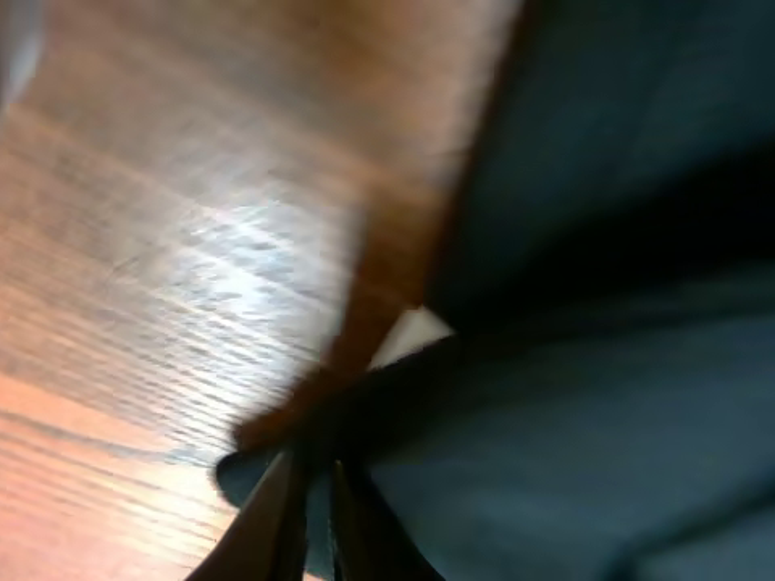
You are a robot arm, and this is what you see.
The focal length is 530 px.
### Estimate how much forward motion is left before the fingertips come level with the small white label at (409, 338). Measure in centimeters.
1.3 centimeters along the approach axis.

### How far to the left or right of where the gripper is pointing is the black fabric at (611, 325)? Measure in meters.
I'd say 0.048 meters to the right.

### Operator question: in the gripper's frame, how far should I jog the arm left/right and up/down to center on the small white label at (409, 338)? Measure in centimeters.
Go 1.7 centimeters to the right and 2.2 centimeters up.

